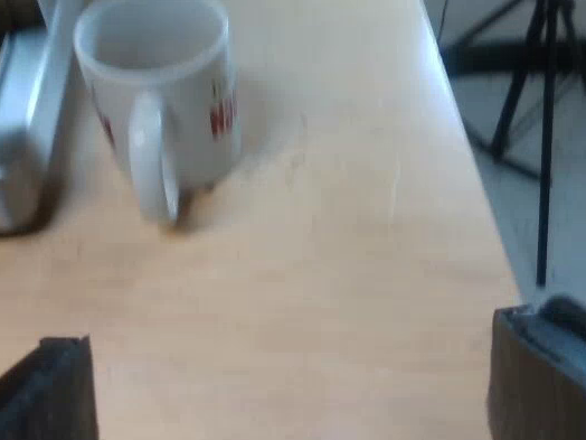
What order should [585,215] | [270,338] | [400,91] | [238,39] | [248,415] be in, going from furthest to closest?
[585,215], [238,39], [400,91], [270,338], [248,415]

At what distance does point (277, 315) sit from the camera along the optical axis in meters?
0.365

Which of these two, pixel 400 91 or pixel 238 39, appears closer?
pixel 400 91

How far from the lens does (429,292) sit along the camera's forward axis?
374 mm

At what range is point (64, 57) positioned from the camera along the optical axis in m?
0.453

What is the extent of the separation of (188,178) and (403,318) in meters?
0.150

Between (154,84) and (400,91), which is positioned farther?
(400,91)

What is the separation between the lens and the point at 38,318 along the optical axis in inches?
14.31

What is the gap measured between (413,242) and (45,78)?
242 mm

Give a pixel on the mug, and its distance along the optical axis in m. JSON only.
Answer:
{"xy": [161, 83], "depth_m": 0.348}

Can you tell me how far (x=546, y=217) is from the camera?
4.397ft

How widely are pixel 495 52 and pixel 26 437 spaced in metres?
1.723

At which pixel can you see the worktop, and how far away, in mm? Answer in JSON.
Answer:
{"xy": [357, 273], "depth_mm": 382}

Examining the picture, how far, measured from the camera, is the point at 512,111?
1.442 metres

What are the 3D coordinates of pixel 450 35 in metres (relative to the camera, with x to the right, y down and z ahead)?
(0.351, -0.413, 1.545)

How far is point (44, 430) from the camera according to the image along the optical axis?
0.088 m

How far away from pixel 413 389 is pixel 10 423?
0.922ft

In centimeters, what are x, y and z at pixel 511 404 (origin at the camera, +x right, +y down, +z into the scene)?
(3.2, 2.7, 10.3)

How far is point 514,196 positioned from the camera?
1.464 meters
